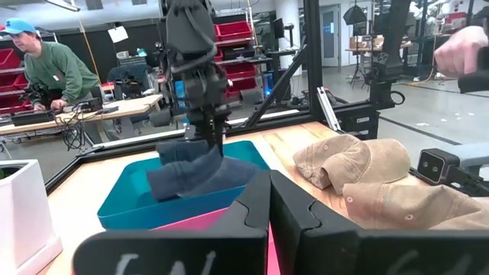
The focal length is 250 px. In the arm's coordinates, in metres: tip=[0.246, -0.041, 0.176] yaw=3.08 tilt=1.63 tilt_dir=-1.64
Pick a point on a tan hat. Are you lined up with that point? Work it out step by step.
Tan hat: pixel (340, 160)
Going straight down, the gripper lands: below the picture
Gap right in the picture ≈ 0.128 m
Gap up in the picture ≈ 0.275 m
Picture right, in the arm's axes = (cos(yaw), sin(yaw)) = (cos(3.08), sin(3.08)) = (-0.998, 0.062)
Picture up, in the arm's axes = (-sin(yaw), cos(yaw)) = (-0.062, -0.998)
Move = gap right * picture right + gap up * picture up = 0.128 * (-0.998, 0.062) + 0.275 * (-0.062, -0.998) = (-0.145, -0.267) m
New position = tip + move = (0.246, -0.041) + (-0.145, -0.267) = (0.101, -0.308) m
Distance to move = sqrt((-0.145)^2 + (-0.267)^2) = 0.304 m
Lined up (within 0.02 m)? 0.304 >= 0.02, so no
